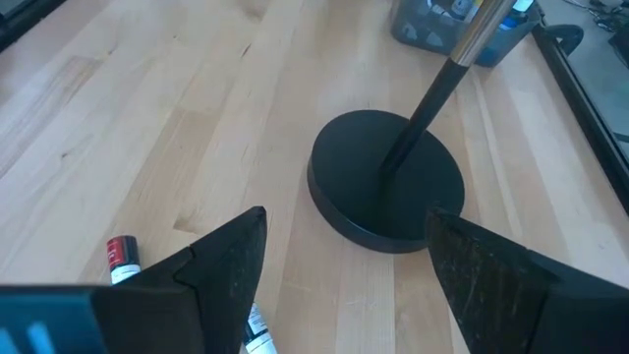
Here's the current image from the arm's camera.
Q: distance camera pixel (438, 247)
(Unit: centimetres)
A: Roughly 9.7 cm from the viewpoint.
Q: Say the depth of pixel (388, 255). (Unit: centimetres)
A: Around 28.2 cm.
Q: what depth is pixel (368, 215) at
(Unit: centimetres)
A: Pixel (368, 215) sits about 27.1 cm away.
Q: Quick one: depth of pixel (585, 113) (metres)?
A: 0.457 m.
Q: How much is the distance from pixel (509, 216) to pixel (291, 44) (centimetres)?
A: Estimated: 34.3 cm.
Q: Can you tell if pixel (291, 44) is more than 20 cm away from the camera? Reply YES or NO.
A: YES
